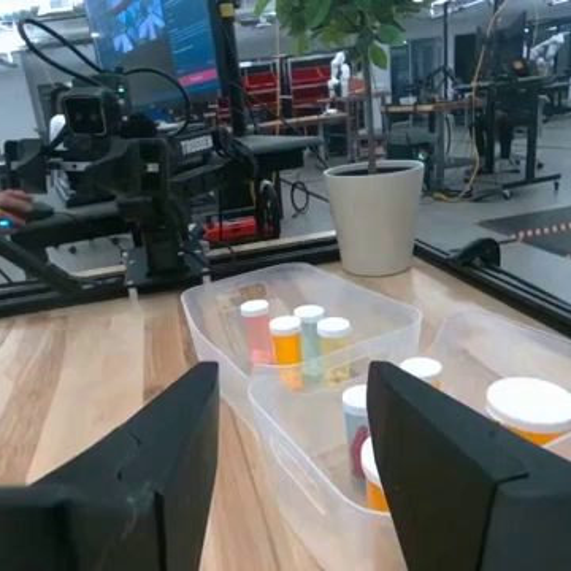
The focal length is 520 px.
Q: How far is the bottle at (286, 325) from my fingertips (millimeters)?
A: roughly 336mm
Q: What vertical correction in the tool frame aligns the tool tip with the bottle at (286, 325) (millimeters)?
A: Down: 130mm.
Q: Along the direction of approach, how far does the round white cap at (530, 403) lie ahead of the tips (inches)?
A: 6in.
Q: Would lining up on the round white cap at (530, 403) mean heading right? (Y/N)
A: Y
